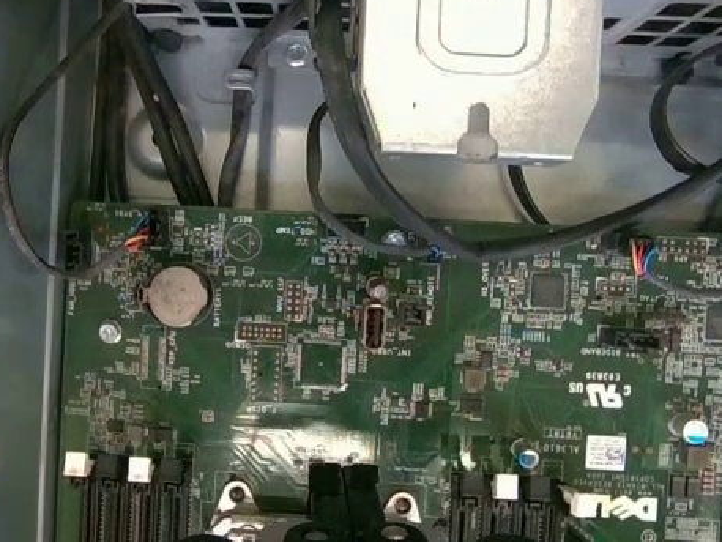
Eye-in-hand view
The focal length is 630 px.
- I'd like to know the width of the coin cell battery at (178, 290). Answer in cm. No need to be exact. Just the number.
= 2
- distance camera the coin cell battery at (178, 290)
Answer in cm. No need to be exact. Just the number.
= 21
